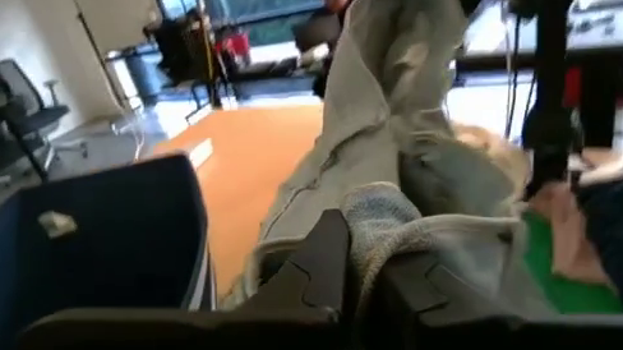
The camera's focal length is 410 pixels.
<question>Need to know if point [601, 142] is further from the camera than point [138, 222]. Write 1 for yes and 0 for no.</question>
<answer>1</answer>
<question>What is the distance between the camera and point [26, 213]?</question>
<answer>60.5 centimetres</answer>
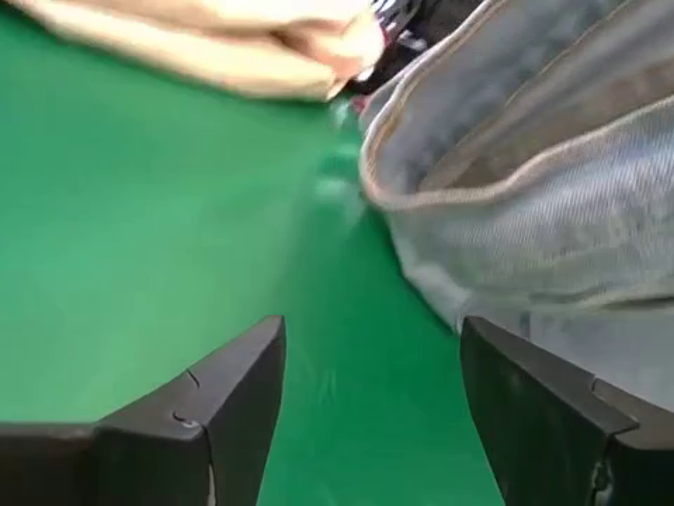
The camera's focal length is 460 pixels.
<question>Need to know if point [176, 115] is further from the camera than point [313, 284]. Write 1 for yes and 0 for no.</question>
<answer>1</answer>
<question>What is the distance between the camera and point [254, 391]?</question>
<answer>7.7 centimetres</answer>
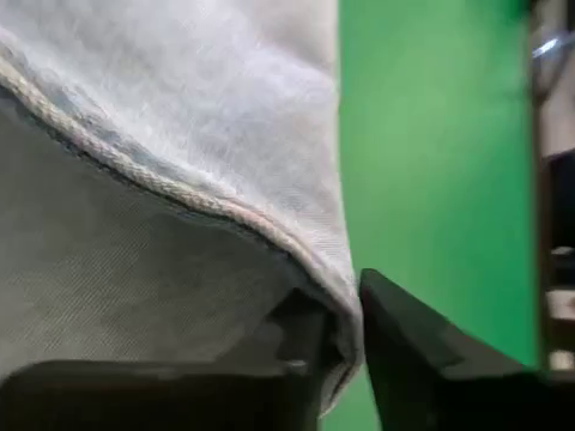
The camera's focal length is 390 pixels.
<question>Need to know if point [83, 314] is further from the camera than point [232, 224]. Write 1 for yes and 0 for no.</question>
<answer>1</answer>
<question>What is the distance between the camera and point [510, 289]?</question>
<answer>23.7 centimetres</answer>
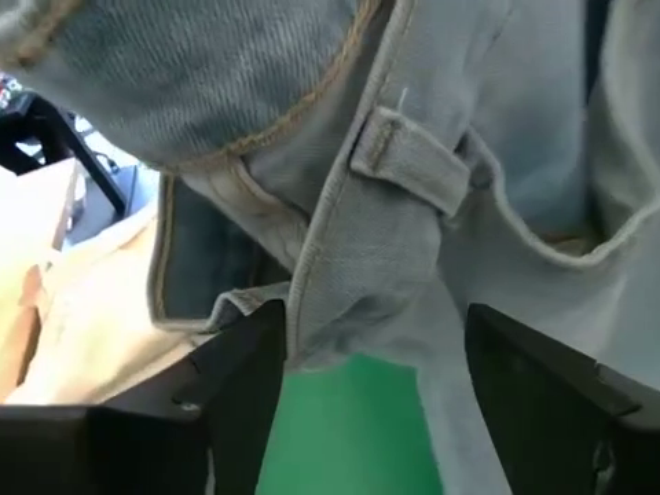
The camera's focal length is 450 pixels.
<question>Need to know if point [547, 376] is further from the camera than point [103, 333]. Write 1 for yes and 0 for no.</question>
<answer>0</answer>
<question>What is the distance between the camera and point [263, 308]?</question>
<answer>10.1 centimetres</answer>
